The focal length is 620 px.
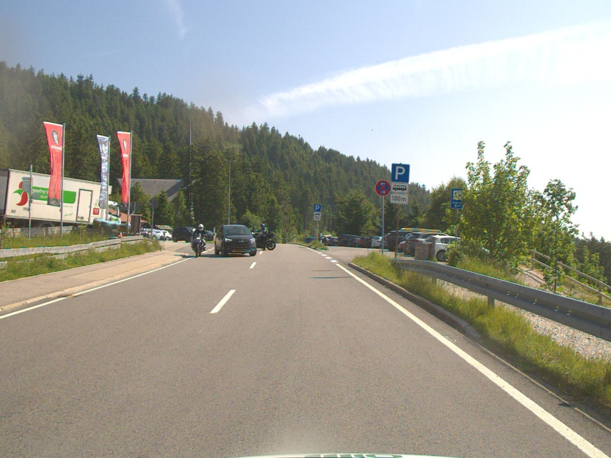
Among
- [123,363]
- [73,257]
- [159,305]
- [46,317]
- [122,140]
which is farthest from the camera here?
[122,140]

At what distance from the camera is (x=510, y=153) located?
22672 mm

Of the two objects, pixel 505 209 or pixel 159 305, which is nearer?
pixel 159 305

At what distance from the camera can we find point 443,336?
8.73 m

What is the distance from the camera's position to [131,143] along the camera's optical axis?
33.7 meters

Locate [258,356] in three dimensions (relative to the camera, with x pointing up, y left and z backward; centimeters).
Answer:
(-143, 55, -729)

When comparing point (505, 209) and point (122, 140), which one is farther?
point (122, 140)

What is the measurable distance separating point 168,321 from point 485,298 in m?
5.28

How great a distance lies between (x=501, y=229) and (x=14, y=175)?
27416mm

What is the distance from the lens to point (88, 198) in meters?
39.7

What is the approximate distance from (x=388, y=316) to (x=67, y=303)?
6435mm

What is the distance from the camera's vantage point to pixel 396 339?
8551 millimetres

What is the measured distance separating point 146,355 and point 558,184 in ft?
50.9

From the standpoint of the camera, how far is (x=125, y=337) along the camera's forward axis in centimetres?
853

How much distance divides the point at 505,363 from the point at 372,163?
1668cm

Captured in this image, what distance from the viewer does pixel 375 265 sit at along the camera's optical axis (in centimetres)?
1959

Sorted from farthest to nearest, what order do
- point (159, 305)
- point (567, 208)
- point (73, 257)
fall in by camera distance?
point (73, 257), point (567, 208), point (159, 305)

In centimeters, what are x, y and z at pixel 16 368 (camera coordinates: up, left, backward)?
(-143, 310, -669)

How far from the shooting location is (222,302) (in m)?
12.6

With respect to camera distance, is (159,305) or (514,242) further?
(514,242)

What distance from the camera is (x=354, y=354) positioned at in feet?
24.7

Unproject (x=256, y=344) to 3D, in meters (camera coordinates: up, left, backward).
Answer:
(-1.44, 0.64, -8.13)

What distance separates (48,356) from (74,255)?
14.9 metres
